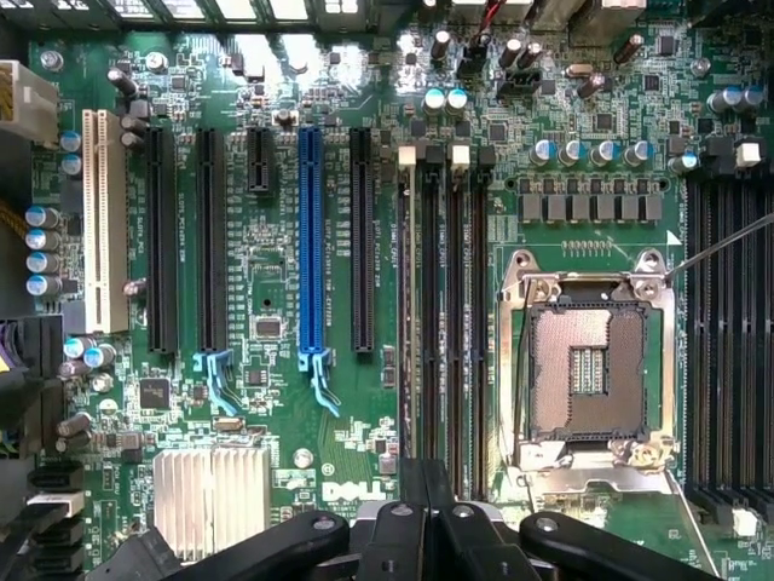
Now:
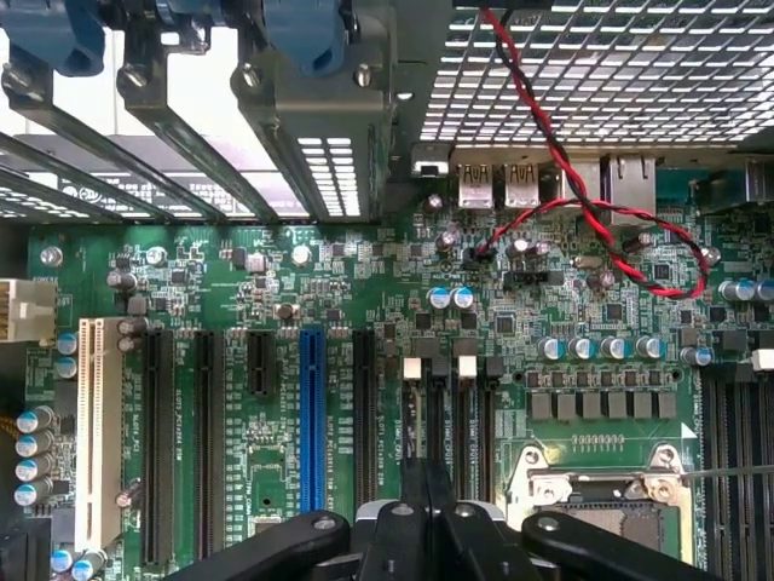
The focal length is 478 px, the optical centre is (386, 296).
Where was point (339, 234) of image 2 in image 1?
[335, 42]
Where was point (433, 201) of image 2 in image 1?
[427, 2]
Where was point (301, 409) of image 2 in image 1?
[300, 208]
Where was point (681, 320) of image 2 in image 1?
[669, 130]
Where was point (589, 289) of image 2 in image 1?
[580, 99]
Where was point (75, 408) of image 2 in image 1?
[81, 206]
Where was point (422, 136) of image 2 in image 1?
out of view
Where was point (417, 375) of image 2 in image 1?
[413, 165]
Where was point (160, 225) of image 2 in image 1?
[158, 32]
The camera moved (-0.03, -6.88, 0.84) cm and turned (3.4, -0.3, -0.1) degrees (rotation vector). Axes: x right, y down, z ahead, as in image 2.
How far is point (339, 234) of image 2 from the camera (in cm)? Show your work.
Match in image 1: (335, 42)
Lens distortion: small
With the camera's turn undone = (335, 42) rotated by (-3.4, 0.3, 0.1) degrees = (339, 77)
Disparity in y = 77 - 234 = -157 px
Pixels from centre = 77 - 296 = -219 px
Depth = (focal length * move down - pixels from centre * move ahead) / disparity = (478 * (-6.88) - (-219) * 0.84) / (-157) = (-3288.64 - (-183.96)) / (-157) = -3104.68 / (-157) = 19.8 cm
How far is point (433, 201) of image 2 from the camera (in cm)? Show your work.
Match in image 1: (427, 2)
Lens distortion: small
With the camera's turn undone = (427, 2) rotated by (-3.4, 0.3, 0.1) degrees = (429, 40)
Disparity in y = 40 - 201 = -161 px
Pixels from centre = 40 - 296 = -256 px
Depth = (focal length * move down - pixels from centre * move ahead) / disparity = (478 * (-6.88) - (-256) * 0.84) / (-161) = (-3288.64 - (-215.04)) / (-161) = -3073.6 / (-161) = 19.1 cm
